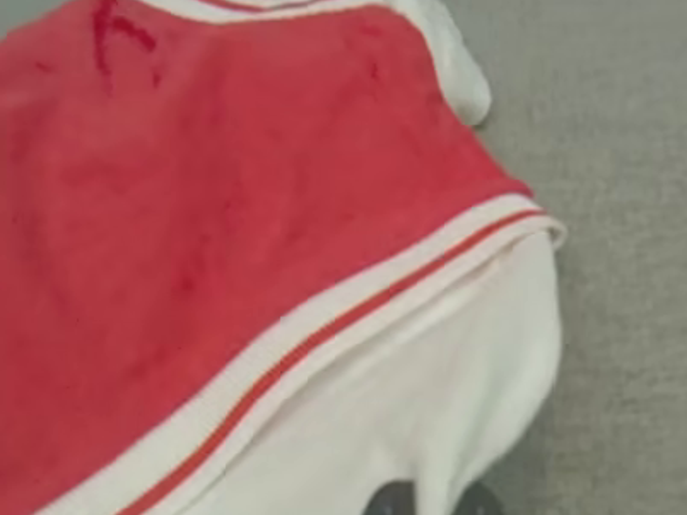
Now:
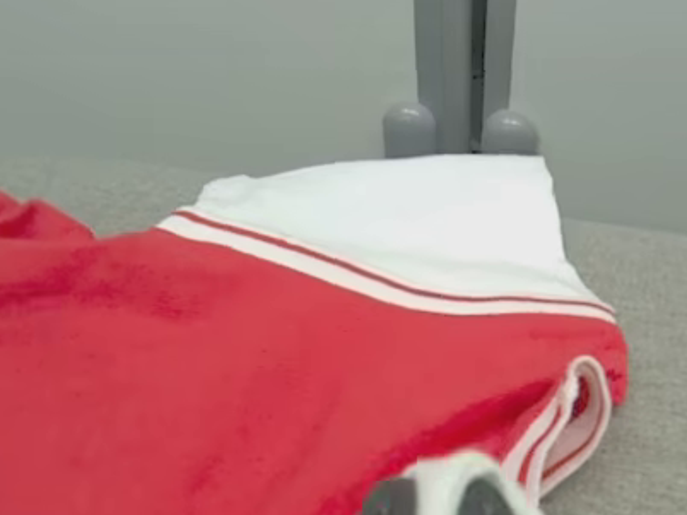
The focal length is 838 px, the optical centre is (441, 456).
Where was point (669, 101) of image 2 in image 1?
out of view
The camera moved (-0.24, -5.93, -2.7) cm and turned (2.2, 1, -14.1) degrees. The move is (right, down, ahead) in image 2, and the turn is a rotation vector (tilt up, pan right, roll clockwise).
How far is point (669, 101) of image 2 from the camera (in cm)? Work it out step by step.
In image 1: out of view, so can't triangulate
Depth ≈ 53.5 cm
